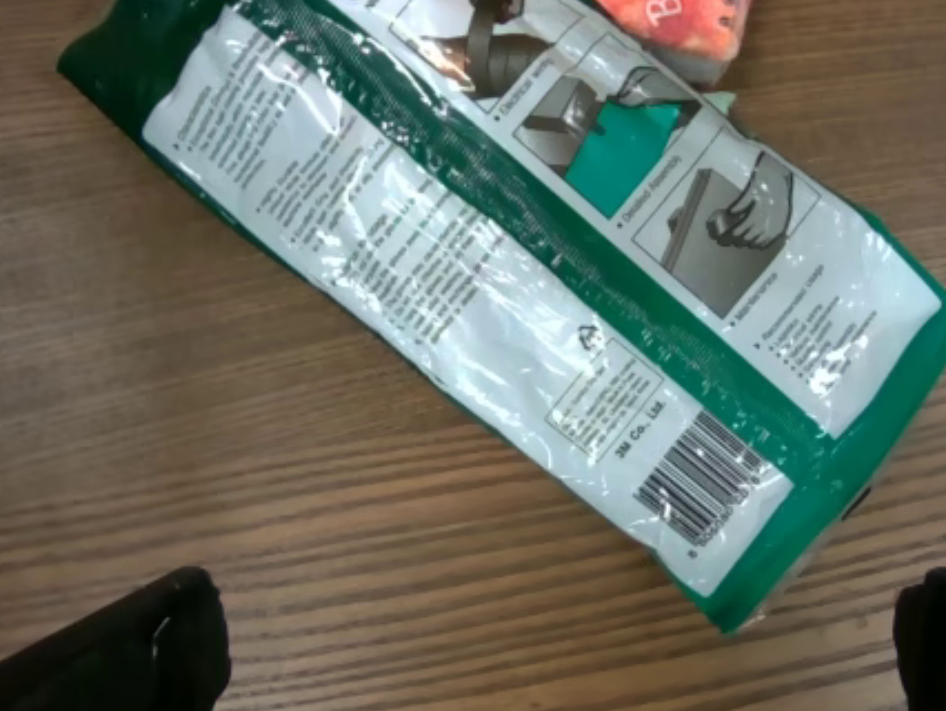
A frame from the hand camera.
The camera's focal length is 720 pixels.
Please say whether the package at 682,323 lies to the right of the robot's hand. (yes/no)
yes
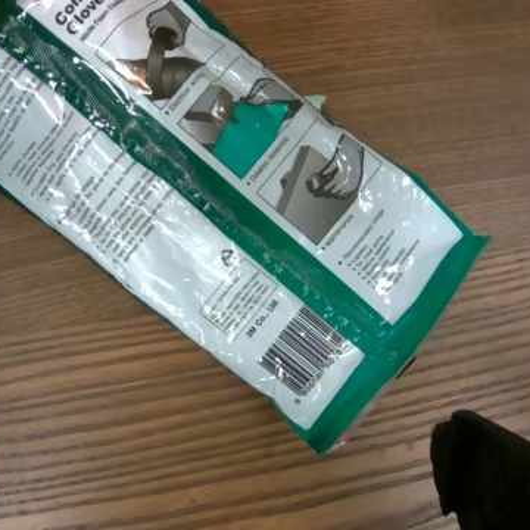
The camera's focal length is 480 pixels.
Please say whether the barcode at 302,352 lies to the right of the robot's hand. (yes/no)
yes
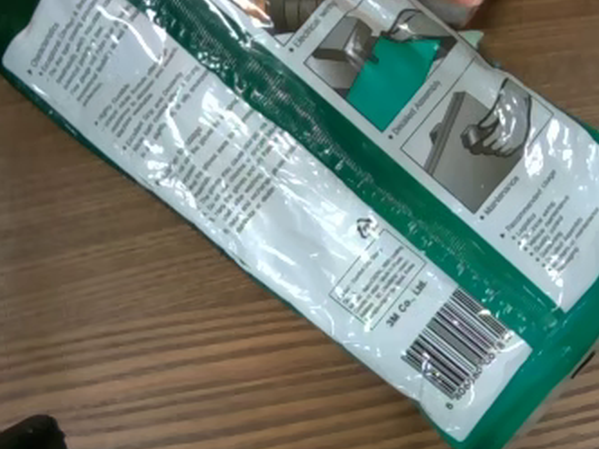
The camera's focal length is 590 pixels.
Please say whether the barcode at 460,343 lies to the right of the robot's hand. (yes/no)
yes
